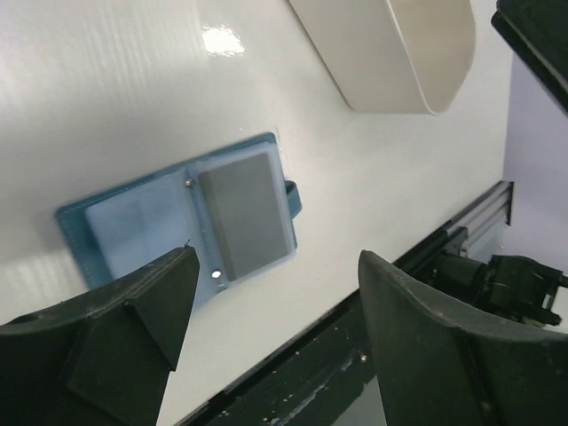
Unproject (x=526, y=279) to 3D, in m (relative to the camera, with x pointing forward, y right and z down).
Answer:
(0.406, 0.282, 0.074)

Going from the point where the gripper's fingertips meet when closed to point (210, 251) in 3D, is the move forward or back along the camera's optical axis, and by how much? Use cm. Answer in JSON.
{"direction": "forward", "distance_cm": 9.1}

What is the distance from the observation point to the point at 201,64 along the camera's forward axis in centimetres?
22.3

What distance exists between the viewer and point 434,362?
7.1 centimetres

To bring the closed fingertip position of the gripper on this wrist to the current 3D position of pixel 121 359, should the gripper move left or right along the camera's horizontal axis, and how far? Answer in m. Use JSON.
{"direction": "left", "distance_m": 0.035}

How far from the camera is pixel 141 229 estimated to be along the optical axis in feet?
0.685

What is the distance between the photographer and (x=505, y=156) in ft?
2.185

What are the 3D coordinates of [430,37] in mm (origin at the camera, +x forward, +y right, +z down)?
(318, 132, -165)

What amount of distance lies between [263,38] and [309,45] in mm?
47

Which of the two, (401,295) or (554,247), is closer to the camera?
(401,295)

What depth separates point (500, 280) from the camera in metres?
0.420

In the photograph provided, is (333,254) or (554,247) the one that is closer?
(333,254)

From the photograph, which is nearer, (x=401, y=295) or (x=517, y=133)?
(x=401, y=295)

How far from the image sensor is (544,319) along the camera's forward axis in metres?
0.384

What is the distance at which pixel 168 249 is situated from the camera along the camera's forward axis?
0.220m

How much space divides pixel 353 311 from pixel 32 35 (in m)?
0.363

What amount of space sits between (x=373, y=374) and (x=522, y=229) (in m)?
0.468

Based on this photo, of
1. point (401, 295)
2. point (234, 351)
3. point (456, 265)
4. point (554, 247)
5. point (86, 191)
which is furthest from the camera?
point (554, 247)

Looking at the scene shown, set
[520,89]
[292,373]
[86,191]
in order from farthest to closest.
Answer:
[520,89] > [292,373] > [86,191]

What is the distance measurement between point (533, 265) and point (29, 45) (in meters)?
0.505

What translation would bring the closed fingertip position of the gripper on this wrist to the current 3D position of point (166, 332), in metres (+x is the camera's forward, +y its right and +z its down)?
(-0.037, -0.035, 0.021)

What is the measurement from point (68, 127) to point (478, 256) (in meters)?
0.670

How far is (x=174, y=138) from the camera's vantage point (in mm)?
221

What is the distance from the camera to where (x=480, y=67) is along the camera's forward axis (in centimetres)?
49.2

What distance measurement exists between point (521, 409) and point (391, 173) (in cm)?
36.2

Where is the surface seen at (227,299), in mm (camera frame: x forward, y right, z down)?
(274, -47, 66)

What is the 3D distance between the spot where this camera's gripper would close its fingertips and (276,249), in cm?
13.0
